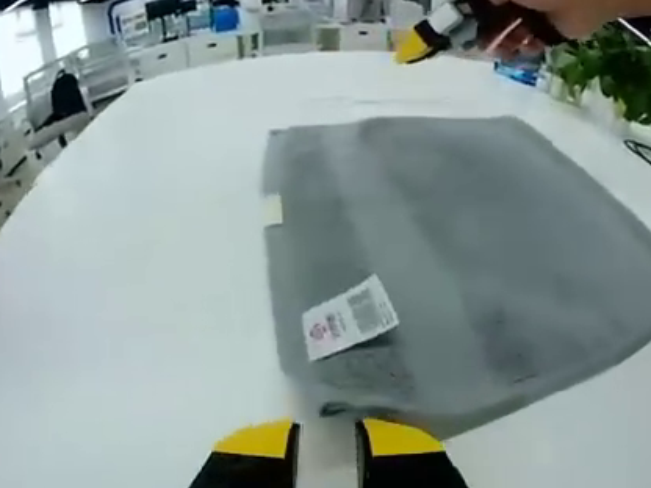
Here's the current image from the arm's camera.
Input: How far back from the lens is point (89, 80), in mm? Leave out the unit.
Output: 1884
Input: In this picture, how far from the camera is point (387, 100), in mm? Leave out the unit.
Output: 496
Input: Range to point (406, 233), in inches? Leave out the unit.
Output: 9.3
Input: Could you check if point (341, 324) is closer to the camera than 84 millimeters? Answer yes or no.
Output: No.
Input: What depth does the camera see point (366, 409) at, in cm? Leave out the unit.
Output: 14.0
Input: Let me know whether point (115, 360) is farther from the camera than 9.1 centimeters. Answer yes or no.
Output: Yes.
